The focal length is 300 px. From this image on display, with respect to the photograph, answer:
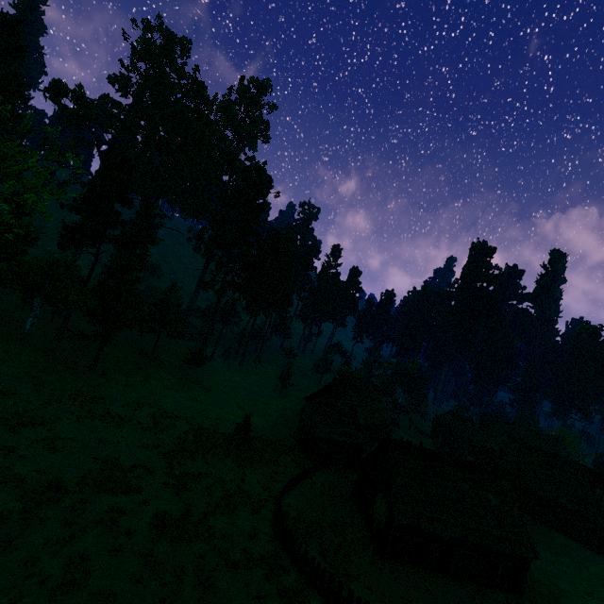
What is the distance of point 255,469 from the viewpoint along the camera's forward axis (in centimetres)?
2777

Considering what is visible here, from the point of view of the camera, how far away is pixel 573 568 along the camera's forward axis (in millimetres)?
30156

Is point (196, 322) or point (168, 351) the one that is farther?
point (196, 322)

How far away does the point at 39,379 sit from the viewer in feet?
99.4

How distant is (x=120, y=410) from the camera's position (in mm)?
30828

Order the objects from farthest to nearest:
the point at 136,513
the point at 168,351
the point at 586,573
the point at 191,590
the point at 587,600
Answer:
the point at 168,351, the point at 586,573, the point at 587,600, the point at 136,513, the point at 191,590

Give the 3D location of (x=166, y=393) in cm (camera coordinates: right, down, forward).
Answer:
(-1752, 1178, 3906)

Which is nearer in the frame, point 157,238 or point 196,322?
point 157,238

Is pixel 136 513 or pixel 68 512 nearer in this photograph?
pixel 68 512

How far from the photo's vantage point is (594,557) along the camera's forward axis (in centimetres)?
3200

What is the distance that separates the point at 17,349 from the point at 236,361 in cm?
3778

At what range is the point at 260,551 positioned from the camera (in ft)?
57.1

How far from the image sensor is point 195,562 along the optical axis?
633 inches

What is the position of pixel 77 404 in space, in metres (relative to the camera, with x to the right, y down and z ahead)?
(-21.71, 9.92, 29.25)

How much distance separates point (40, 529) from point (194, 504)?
8.51 m

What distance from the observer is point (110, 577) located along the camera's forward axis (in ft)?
46.4

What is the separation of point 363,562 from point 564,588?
783 inches

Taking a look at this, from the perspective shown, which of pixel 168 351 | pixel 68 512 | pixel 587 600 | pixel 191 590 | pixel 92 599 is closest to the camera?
pixel 92 599

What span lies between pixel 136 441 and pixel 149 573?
13497 millimetres

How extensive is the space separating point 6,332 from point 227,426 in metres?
26.6

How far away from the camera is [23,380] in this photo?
95.7ft

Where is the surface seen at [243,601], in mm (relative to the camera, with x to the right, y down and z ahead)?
(-2678, 13604, 13711)

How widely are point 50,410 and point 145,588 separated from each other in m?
20.1
